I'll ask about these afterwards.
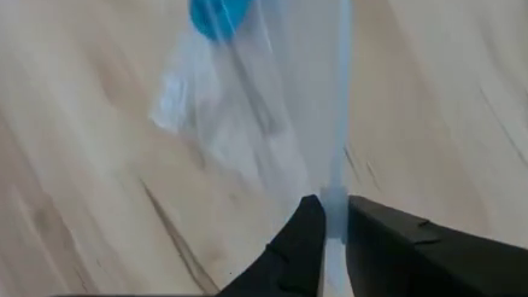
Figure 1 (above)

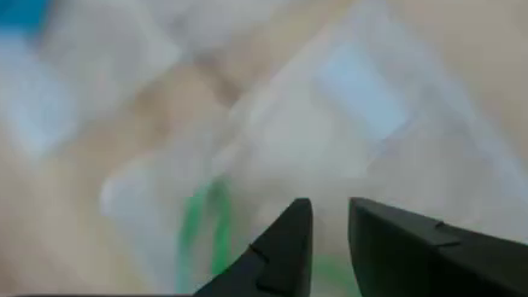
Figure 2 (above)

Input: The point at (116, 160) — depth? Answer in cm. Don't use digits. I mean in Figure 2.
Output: Eighteen centimetres
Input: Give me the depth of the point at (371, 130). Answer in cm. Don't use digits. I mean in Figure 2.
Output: Sixteen centimetres
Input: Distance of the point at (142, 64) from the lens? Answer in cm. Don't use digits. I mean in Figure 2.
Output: Eighteen centimetres
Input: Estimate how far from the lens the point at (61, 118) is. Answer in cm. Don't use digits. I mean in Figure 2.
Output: Eighteen centimetres
